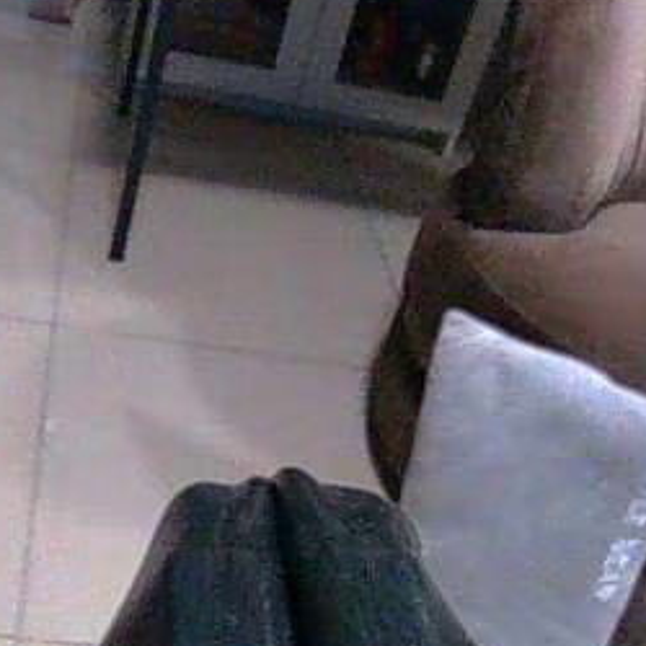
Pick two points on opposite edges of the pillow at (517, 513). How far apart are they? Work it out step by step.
Real size ≈ 21.4 cm
Edges: (412, 457), (636, 577)
Apparent size = √((636 − 412)² + (577 − 457)²) = 254 px
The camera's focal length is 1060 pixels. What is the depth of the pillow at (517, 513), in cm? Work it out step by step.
Depth = focal length × real size / apparent size = 1060 × 21.4 / 254 = 89.3 cm
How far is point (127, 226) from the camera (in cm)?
157.1
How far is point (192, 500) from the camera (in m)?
0.099
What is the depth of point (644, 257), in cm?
105.6
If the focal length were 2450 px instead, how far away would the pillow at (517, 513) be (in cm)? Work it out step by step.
Depth = focal length × real size / apparent size = 2450 × 21.4 / 254 = 206.4 cm
